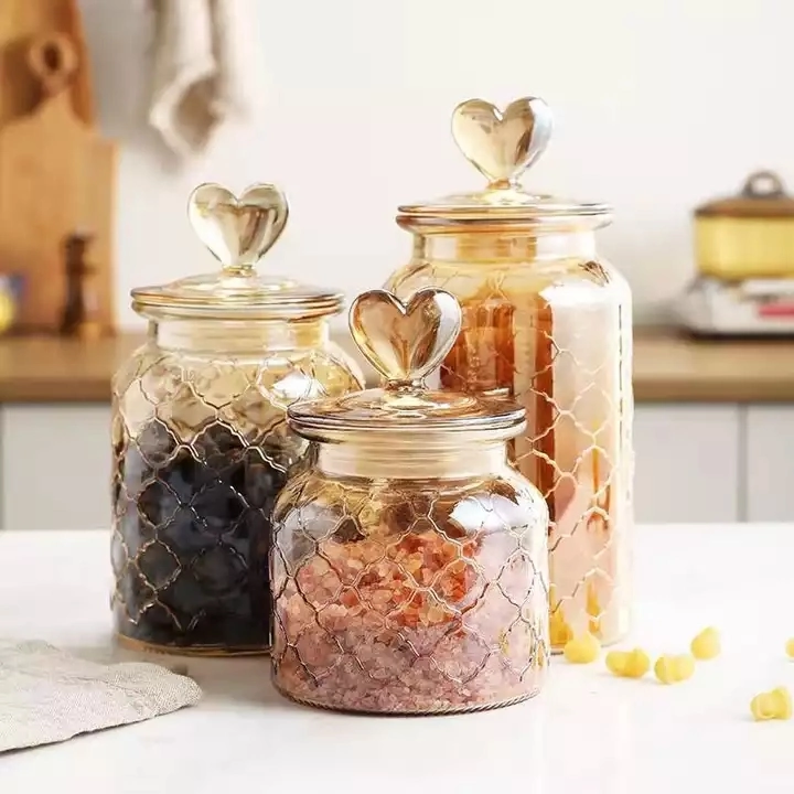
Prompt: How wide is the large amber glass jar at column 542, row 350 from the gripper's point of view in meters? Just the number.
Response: 0.10

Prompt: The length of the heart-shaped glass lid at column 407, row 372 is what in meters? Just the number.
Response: 0.11

